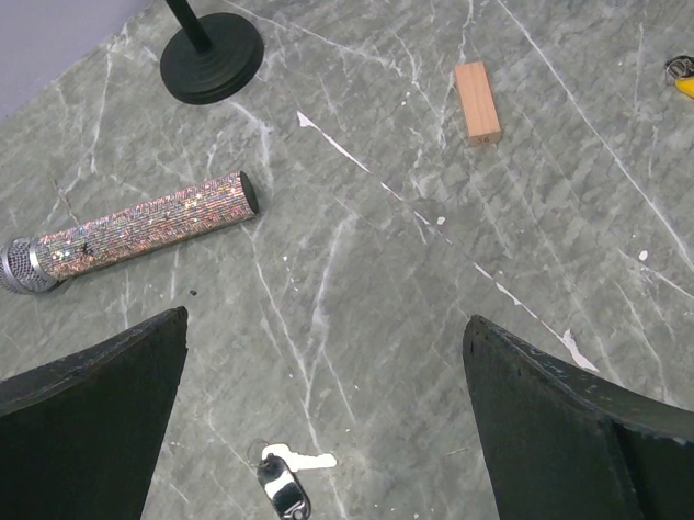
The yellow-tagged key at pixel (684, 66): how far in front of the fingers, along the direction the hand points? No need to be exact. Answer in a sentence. The forward distance from the fingertips along the approach axis to the yellow-tagged key at pixel (684, 66) is 28 centimeters.
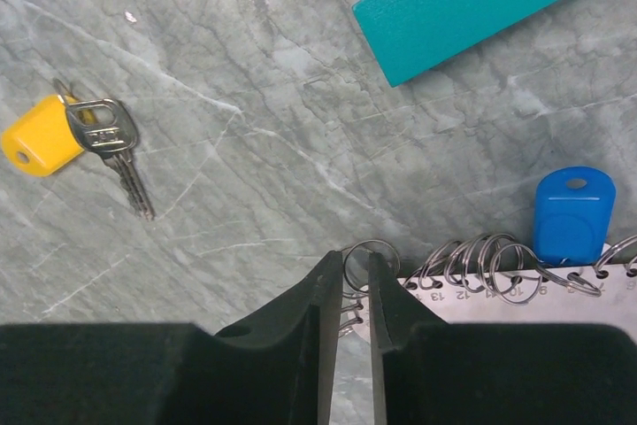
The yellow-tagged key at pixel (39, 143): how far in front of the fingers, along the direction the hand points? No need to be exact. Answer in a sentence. The forward distance from the fingertips along the approach axis to the yellow-tagged key at pixel (39, 143) is 4 centimeters.
